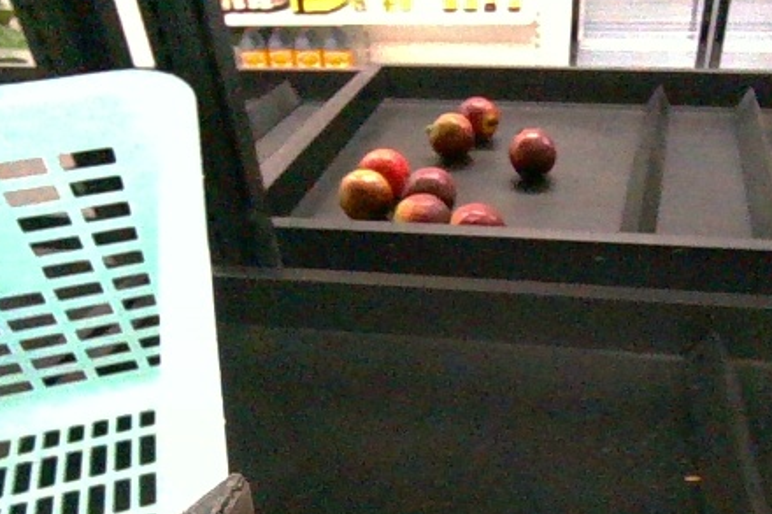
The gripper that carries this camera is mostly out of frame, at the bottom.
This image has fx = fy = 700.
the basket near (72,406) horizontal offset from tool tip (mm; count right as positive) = -255
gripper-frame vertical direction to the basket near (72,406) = down
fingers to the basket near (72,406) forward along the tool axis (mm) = 268
